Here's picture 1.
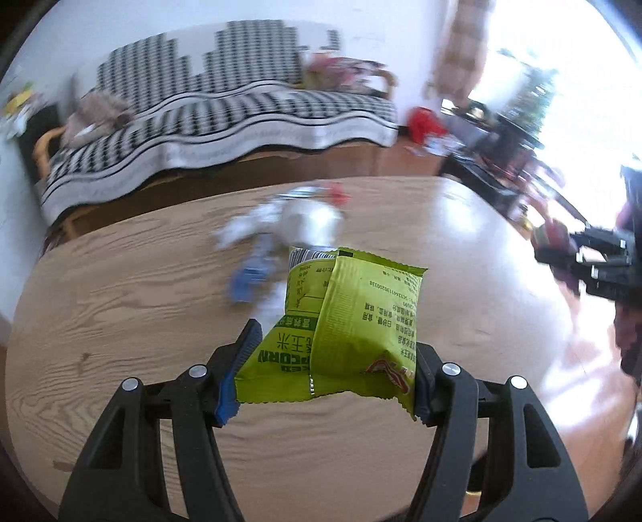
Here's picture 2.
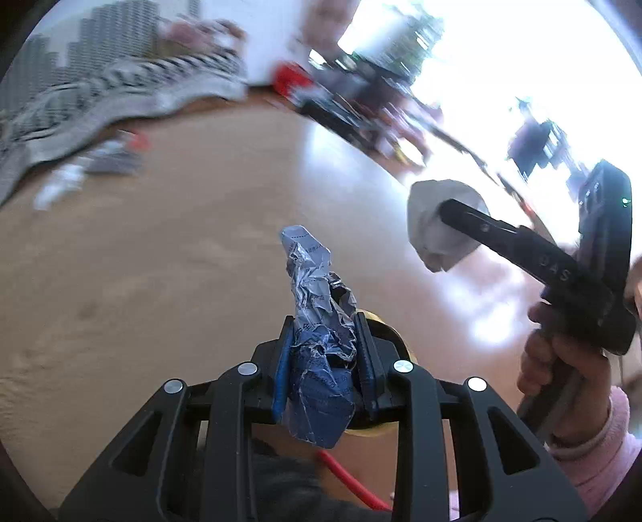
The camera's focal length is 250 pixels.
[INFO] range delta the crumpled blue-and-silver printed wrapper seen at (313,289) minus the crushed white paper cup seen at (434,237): -49 mm.
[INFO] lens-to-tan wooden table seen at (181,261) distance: 235 mm.
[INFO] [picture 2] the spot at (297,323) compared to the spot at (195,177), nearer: The spot at (297,323).
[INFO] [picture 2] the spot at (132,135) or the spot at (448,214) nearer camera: The spot at (448,214).
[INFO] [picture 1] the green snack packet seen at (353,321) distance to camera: 83 mm.
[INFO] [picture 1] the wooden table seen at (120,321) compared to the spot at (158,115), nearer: The wooden table seen at (120,321).
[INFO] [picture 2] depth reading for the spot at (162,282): 214 mm.
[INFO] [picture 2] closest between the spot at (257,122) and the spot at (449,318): The spot at (449,318).
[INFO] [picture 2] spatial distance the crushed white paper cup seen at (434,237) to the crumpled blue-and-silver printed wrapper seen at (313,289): 106 mm.
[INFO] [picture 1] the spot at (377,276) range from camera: 99 mm.
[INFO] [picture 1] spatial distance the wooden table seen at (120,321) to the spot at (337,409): 302 mm.
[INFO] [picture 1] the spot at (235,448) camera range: 181 mm.
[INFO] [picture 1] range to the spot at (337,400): 229 mm.
